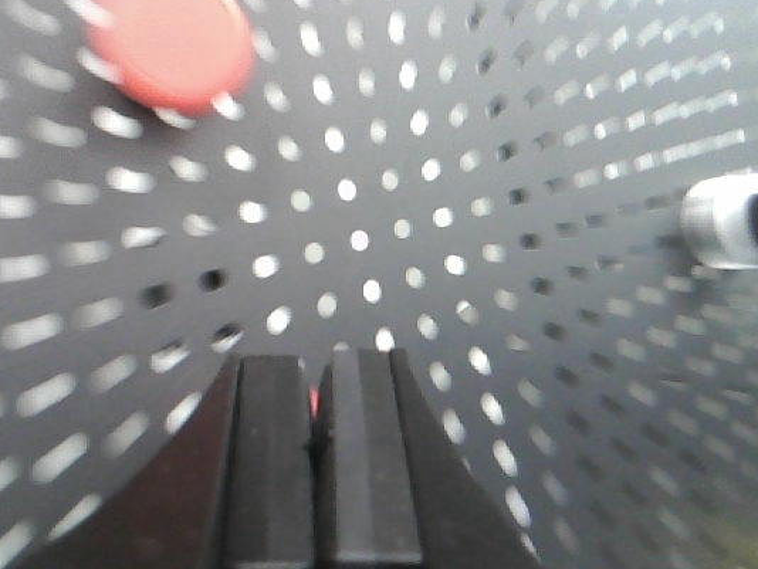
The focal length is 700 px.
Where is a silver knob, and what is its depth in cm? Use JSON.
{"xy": [726, 219], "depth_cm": 26.0}
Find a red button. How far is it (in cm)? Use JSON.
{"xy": [171, 29], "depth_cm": 17.0}
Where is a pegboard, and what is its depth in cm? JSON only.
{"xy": [443, 196], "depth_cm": 22.5}
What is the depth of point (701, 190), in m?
0.27
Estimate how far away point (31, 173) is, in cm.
17.9
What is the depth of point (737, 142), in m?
0.29
